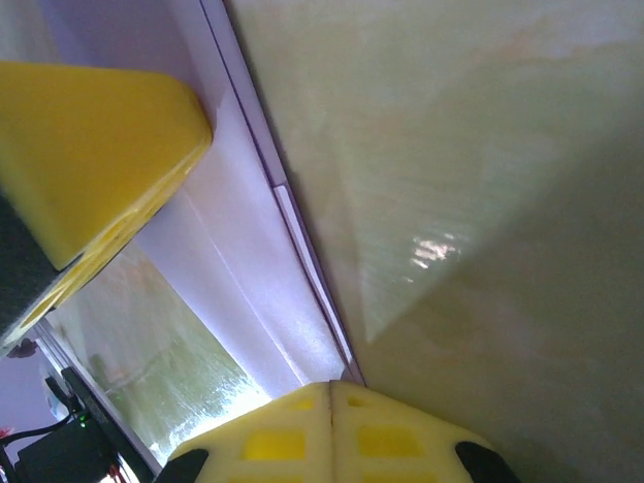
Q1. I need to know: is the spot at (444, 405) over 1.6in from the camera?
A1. Yes

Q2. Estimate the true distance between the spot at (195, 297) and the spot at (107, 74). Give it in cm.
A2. ~8cm

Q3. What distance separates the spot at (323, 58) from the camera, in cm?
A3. ~6cm

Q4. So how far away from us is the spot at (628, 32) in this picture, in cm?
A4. ~4cm

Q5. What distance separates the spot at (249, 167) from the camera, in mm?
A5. ~85mm

